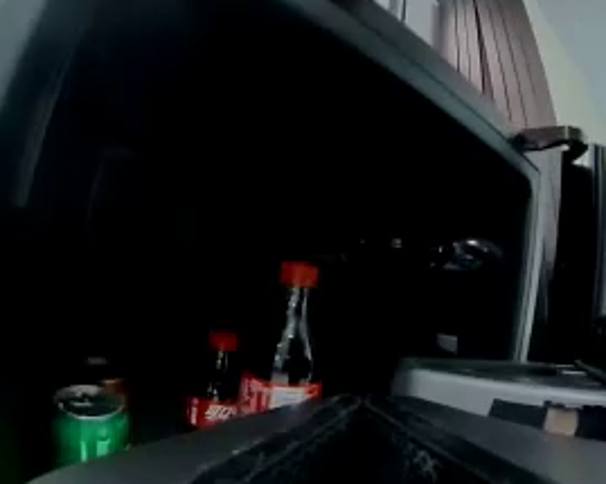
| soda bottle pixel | (291,343) |
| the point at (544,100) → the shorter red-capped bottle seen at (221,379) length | 73.3 centimetres |
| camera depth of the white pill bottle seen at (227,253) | no white pill bottle visible |
